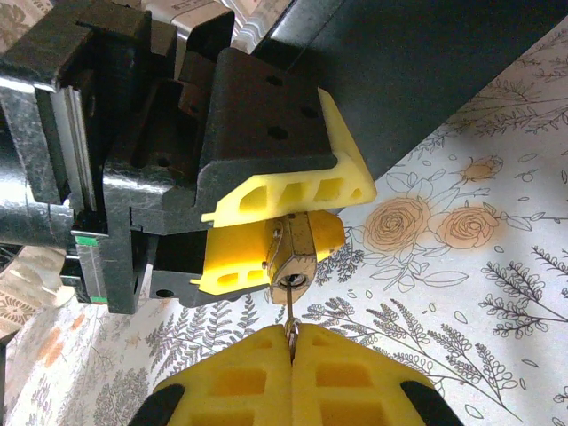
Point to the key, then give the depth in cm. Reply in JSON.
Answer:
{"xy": [289, 299], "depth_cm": 10.7}

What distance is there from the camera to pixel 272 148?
3.43 inches

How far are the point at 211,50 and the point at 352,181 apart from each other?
0.300 ft

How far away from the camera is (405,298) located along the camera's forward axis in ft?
0.563

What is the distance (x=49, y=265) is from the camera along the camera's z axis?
446 mm

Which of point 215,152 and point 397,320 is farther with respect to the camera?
point 397,320

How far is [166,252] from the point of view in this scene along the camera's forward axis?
11.5cm

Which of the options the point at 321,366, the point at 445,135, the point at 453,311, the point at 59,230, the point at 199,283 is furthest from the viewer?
the point at 445,135

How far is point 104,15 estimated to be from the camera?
77mm

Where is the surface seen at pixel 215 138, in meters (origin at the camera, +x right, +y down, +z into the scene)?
(-0.017, -0.018, 0.083)

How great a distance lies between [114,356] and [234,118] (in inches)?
11.61

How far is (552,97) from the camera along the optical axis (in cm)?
19.3

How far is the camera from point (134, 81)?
8.3 cm

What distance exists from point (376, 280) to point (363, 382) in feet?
0.400

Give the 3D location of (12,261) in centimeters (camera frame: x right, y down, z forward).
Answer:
(-33.2, 5.9, 41.6)

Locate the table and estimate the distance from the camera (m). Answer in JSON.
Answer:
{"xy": [461, 267], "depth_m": 0.164}

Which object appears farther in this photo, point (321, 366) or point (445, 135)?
point (445, 135)

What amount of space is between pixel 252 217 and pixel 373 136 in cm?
8.6

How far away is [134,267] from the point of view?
0.102 metres

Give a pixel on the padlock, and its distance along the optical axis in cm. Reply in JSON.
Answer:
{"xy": [297, 253], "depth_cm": 9.9}
